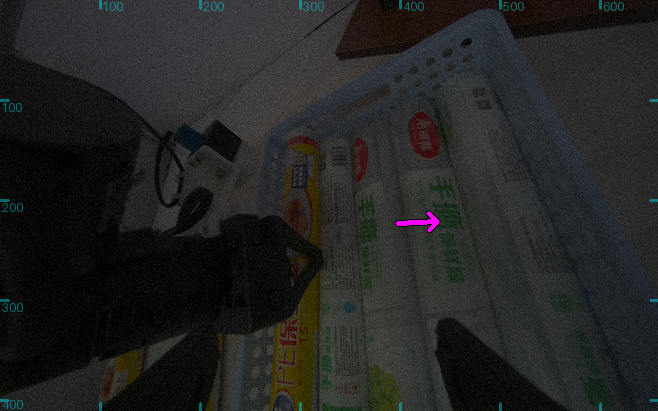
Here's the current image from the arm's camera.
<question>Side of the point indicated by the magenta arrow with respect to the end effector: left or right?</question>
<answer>right</answer>
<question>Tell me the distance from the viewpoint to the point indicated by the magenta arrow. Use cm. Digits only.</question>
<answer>18.5</answer>
